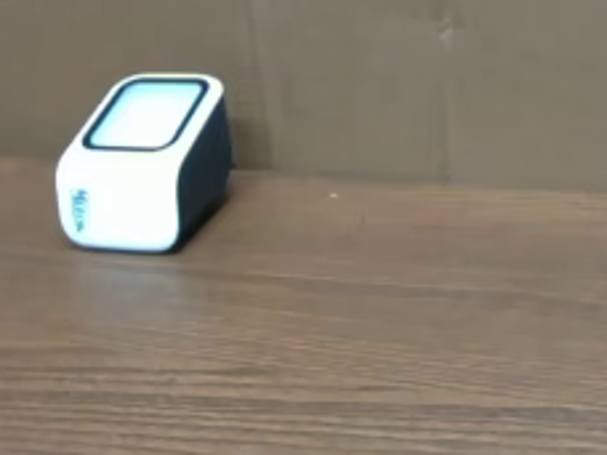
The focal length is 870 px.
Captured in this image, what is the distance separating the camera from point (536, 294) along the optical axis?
48.7 centimetres

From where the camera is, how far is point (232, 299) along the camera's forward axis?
20.56 inches

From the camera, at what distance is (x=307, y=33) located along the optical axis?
64.6 centimetres

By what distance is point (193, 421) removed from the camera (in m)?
0.419

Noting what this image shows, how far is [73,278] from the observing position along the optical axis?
0.572m

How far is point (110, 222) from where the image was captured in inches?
23.06

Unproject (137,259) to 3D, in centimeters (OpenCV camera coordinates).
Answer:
(-10.7, 2.1, 58.6)

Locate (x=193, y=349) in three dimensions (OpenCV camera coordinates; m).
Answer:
(-0.058, 0.067, 0.478)

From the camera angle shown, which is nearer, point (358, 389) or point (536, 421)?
point (536, 421)

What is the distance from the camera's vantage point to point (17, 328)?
0.519 metres

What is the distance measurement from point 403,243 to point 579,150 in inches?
5.90

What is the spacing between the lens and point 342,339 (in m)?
0.468

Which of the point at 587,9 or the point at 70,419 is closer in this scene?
the point at 70,419

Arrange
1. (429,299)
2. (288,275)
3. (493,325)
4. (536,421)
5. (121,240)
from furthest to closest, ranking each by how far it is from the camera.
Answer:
1. (121,240)
2. (288,275)
3. (429,299)
4. (493,325)
5. (536,421)

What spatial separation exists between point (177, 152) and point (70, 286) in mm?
107

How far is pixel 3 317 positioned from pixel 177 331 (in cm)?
11.2

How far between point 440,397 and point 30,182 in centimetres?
45.2

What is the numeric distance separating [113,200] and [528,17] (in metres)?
0.302

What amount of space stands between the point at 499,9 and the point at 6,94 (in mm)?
448

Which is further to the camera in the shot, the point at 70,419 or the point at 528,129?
the point at 528,129

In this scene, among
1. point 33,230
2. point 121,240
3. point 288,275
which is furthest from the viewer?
point 33,230

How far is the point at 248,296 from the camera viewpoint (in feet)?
1.717

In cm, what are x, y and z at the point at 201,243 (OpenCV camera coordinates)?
(-6.7, 1.1, 59.7)
